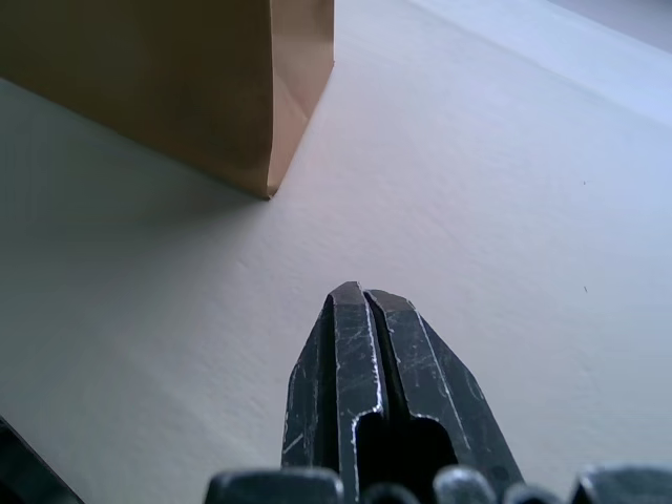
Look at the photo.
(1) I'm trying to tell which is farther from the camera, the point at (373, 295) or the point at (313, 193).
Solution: the point at (313, 193)
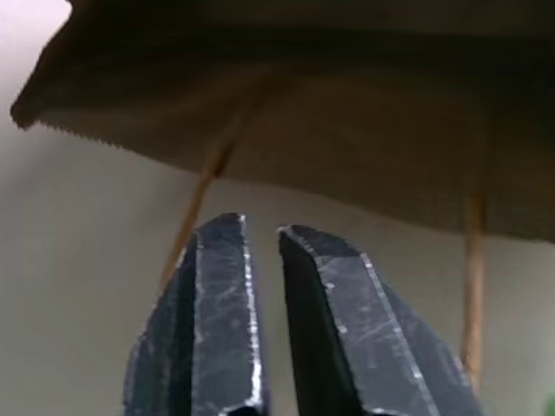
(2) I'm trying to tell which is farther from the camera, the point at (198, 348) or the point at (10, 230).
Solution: the point at (10, 230)
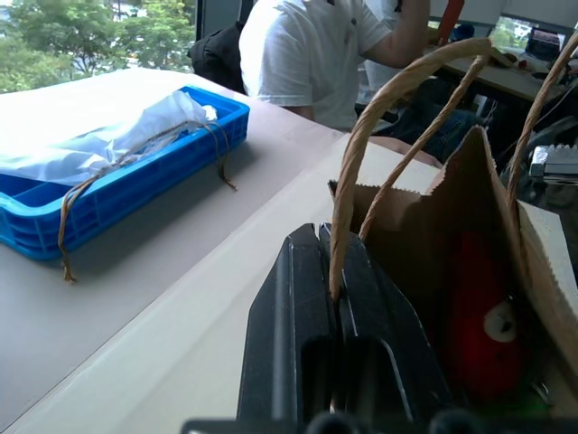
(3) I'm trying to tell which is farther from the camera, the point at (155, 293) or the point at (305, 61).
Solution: the point at (305, 61)
